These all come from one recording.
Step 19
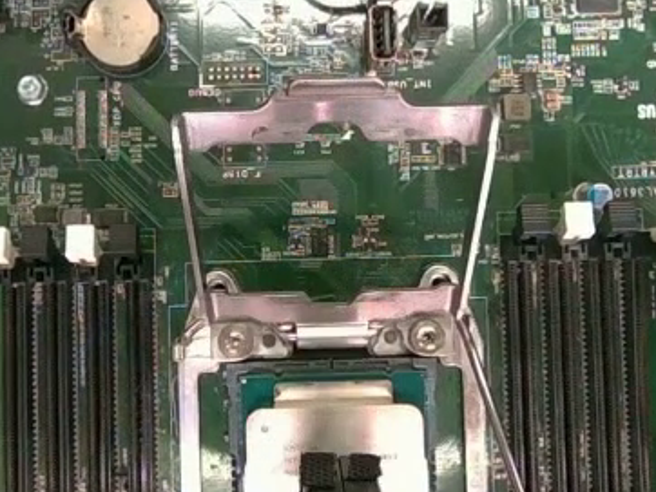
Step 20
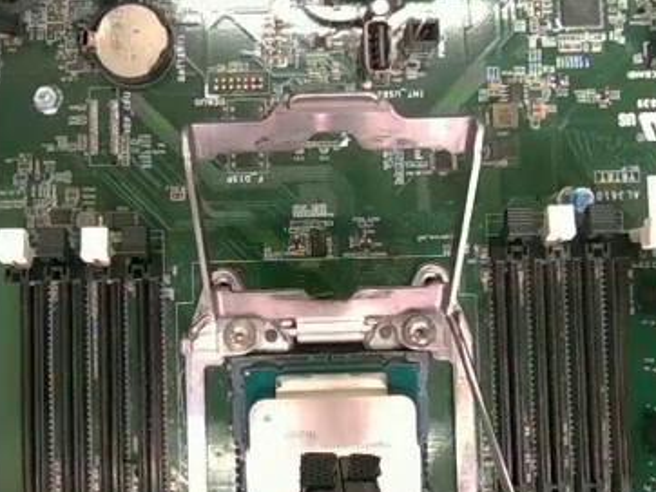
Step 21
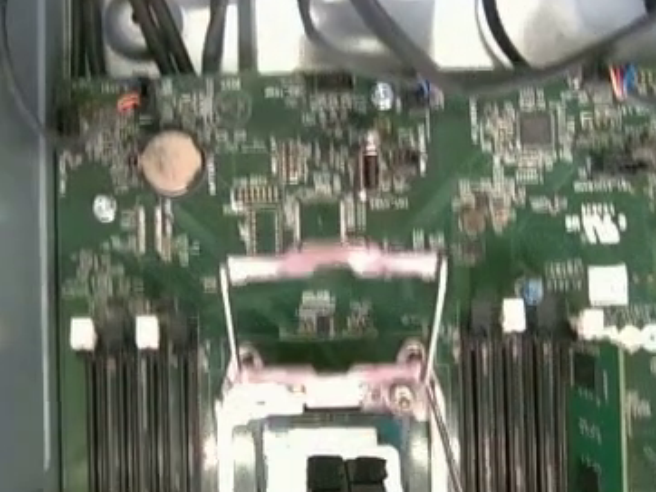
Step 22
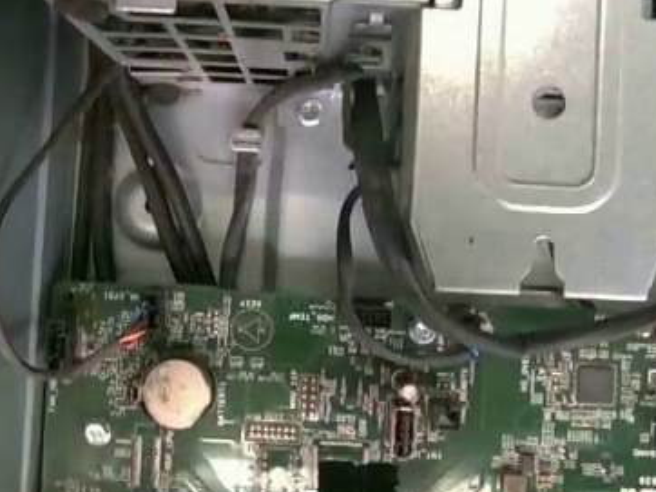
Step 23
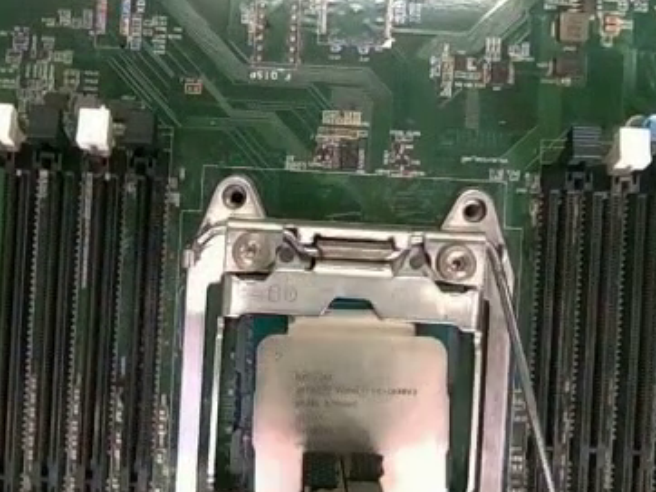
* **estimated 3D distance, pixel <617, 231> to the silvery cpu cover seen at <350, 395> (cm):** 7
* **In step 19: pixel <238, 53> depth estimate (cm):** 18
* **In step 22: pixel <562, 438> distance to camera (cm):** 22
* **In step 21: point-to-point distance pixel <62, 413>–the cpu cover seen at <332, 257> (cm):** 10
